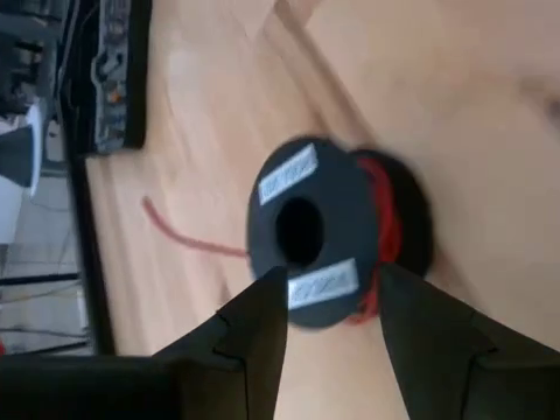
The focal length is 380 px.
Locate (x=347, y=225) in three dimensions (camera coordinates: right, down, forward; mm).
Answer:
(22, 5, 120)

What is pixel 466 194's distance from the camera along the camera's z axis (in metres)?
0.121

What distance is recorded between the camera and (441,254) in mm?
127

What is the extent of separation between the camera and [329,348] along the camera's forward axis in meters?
0.166

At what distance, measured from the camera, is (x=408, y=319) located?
0.082m

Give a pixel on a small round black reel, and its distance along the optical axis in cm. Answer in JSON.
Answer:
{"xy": [313, 228], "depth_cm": 14.2}

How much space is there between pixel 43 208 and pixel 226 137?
195.75 inches

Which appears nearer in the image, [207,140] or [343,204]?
[343,204]

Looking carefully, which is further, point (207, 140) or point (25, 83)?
point (25, 83)

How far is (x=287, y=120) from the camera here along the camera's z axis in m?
0.193

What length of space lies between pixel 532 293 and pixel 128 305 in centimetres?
35.1

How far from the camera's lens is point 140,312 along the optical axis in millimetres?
348

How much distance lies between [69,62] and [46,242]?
4411mm

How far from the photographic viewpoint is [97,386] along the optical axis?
35mm

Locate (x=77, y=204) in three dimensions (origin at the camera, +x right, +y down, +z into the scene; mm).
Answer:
(-249, -6, 481)

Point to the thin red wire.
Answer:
[387, 231]

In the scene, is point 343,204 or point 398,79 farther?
point 398,79

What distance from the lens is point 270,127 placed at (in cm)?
20.4

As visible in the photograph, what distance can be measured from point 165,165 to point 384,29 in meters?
0.214
